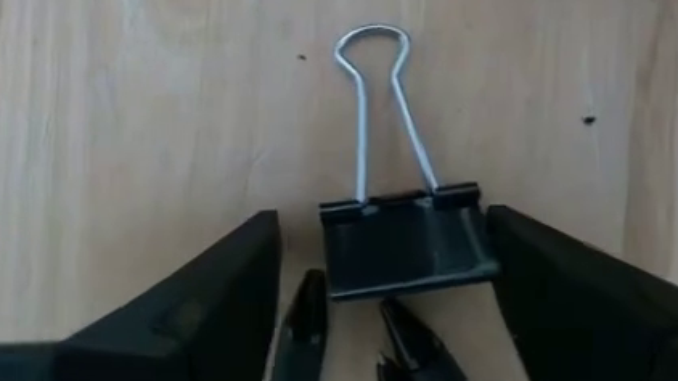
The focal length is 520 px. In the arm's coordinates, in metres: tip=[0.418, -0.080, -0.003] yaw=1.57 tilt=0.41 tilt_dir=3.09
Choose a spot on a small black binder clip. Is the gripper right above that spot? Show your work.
Small black binder clip: at (402, 248)
Spot straight below the gripper: (378, 224)
Offset right in the image: about 0.004 m
Offset up in the image: about -0.004 m
Image right, in the arm's axes = (cos(yaw), sin(yaw)) = (cos(1.57), sin(1.57)) = (0.001, 1.000)
Image up, in the arm's axes = (-sin(yaw), cos(yaw)) = (-1.000, 0.001)
Move = offset right * image right + offset up * image up = 0.004 * (0.001, 1.000) + (-0.004) * (-1.000, 0.001) = (0.004, 0.004) m
Target = tip + move = (0.418, -0.080) + (0.004, 0.004) = (0.422, -0.076) m
Length of the move = sqrt(0.004^2 + 0.004^2) = 0.006 m
Lined up (within 0.02 m)? 0.006 < 0.02, so yes
